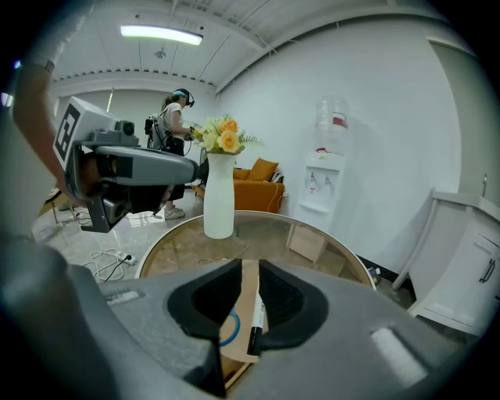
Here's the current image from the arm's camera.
How wide does the hand have to open to take the vase at pixel (219, 192)?
=> 0.081 m
